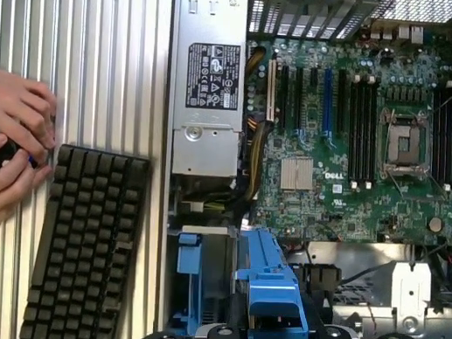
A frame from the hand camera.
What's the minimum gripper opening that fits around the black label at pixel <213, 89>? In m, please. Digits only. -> 0.051
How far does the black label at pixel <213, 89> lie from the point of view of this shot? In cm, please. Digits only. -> 33.8
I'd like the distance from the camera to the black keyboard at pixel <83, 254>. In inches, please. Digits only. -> 18.0
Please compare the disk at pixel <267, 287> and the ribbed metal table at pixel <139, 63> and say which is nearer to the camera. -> disk
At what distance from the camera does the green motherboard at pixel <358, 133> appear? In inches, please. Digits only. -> 19.4
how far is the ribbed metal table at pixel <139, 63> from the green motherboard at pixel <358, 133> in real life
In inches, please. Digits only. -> 13.2
